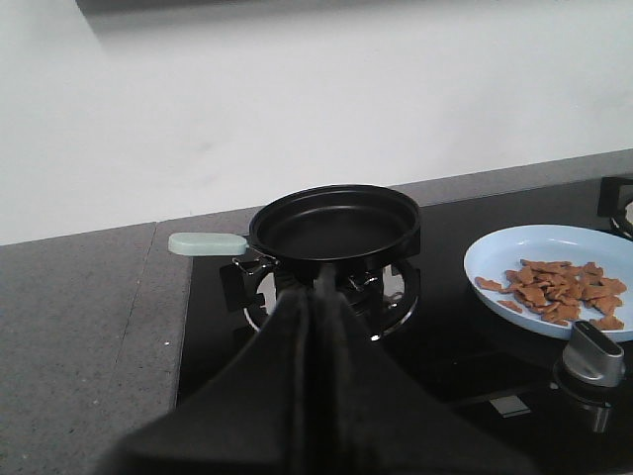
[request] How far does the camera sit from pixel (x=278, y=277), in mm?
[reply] 471
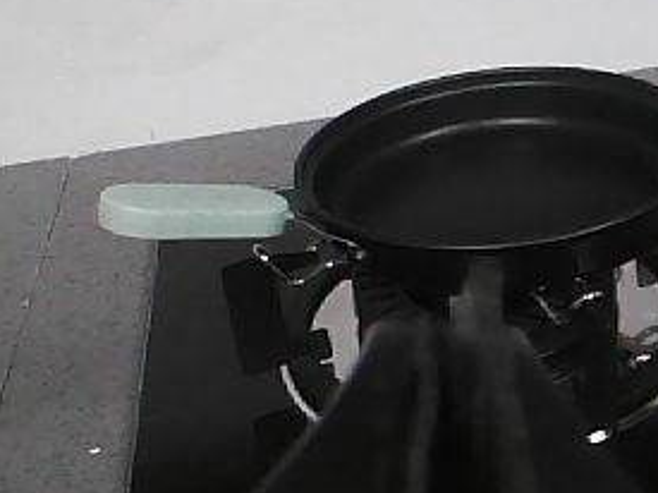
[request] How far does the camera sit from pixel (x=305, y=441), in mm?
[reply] 96
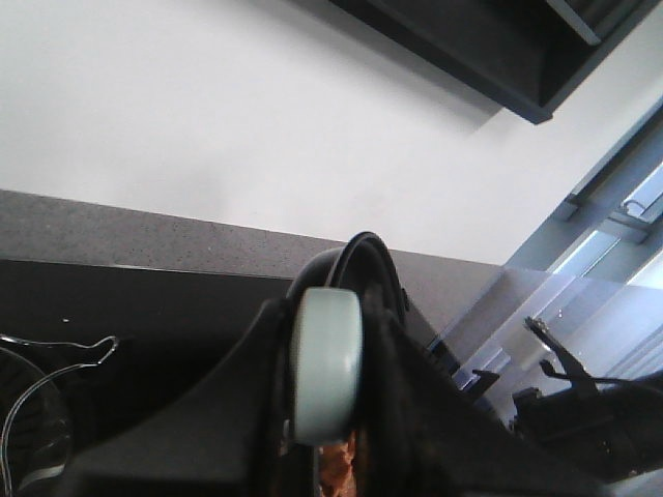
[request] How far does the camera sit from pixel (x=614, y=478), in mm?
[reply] 321
